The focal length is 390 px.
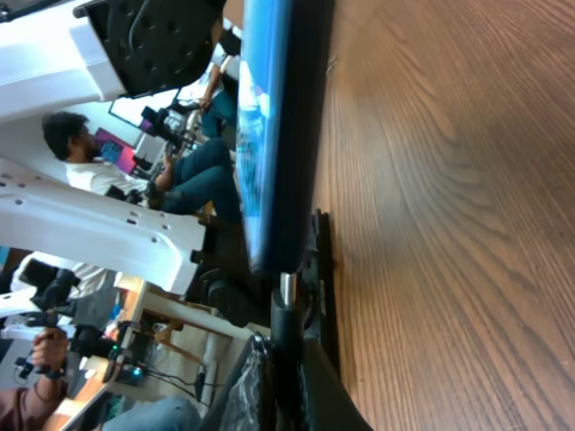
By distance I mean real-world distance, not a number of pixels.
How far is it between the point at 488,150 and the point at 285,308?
13.35 inches

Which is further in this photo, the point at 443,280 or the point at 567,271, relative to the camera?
the point at 443,280

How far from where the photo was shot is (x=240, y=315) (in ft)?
1.211

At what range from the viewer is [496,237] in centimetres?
30.8

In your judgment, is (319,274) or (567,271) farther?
(319,274)

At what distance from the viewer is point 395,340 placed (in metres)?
0.346

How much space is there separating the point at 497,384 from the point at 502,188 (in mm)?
158

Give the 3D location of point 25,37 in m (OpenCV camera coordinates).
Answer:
(-0.155, -0.105, 0.231)

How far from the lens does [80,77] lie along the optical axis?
0.791ft

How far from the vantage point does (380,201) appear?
460mm

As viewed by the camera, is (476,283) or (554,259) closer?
(554,259)

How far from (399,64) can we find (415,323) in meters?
0.404

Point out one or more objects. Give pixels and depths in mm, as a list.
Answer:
- charger connector (289, 314): 85 mm

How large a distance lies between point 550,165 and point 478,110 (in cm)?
11.5

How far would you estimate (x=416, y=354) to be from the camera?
321 millimetres

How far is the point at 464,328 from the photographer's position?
29.6 cm

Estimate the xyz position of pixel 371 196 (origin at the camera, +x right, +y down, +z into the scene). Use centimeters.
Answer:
(10.5, -2.3, 47.9)

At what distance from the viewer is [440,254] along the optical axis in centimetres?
34.9
